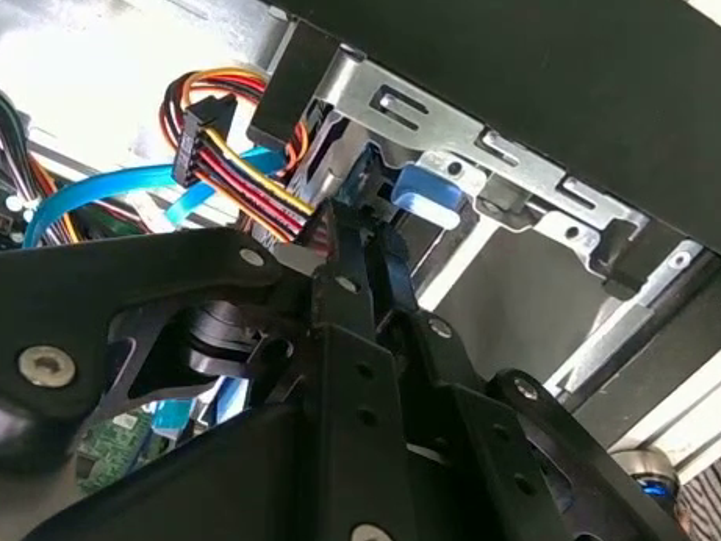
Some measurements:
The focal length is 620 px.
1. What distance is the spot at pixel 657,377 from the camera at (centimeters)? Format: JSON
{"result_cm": 16.6}
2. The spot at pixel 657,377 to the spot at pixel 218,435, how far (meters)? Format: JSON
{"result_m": 0.130}
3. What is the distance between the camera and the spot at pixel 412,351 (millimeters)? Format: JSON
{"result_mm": 122}
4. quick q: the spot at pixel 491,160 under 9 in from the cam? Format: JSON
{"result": true}
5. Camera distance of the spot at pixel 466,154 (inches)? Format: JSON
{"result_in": 5.3}
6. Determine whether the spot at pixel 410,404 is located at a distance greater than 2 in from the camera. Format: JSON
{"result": true}
